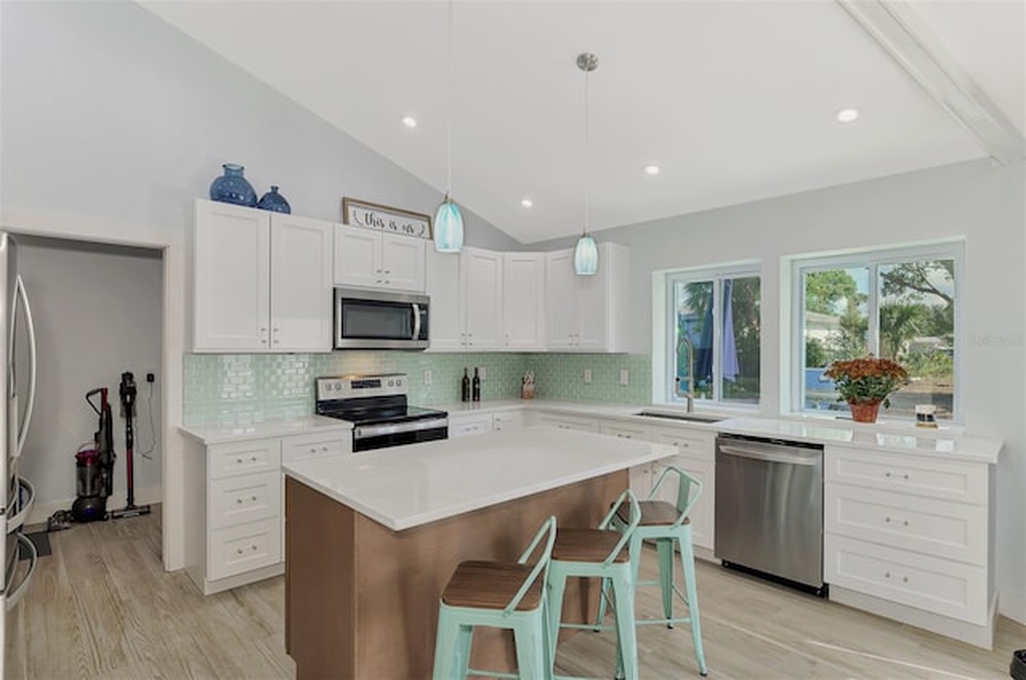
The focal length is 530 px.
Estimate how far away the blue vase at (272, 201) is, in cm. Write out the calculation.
Edges: (256, 205), (291, 205)
Real size ≈ 23.0 cm
Apparent size = 291 - 256 = 35 px
Depth = focal length × real size / apparent size = 530 × 23.0 / 35 = 348.3 cm
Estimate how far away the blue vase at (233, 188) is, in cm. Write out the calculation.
Edges: (209, 195), (257, 195)
Real size ≈ 30.3 cm
Apparent size = 257 - 209 = 48 px
Depth = focal length × real size / apparent size = 530 × 30.3 / 48 = 334.6 cm
